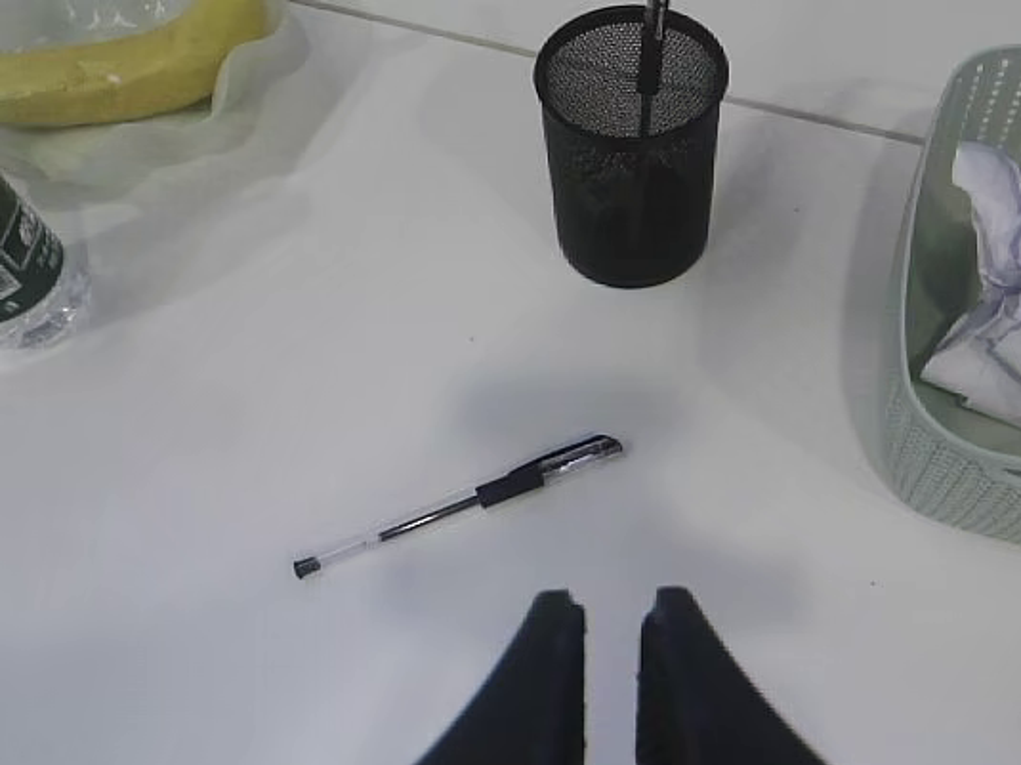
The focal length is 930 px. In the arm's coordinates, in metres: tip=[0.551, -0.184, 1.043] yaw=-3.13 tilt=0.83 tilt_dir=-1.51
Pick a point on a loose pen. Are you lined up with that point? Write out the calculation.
Loose pen: pixel (460, 502)
Going straight down, the gripper lands at: (630, 751)
Gap right in the image: about -0.074 m
Gap up in the image: about 0.106 m
Image right, in the arm's axes = (cos(yaw), sin(yaw)) = (cos(-3.13), sin(-3.13)) = (-1.000, -0.012)
Image up, in the arm's axes = (-sin(yaw), cos(yaw)) = (0.012, -1.000)
Move = gap right * image right + gap up * image up = -0.074 * (-1.000, -0.012) + 0.106 * (0.012, -1.000) = (0.075, -0.105) m
Target = tip + move = (0.551, -0.184) + (0.075, -0.105) = (0.626, -0.289) m
Distance to move = sqrt(0.075^2 + (-0.105)^2) = 0.129 m
Lined up (within 0.02 m)? 0.129 >= 0.02, so no
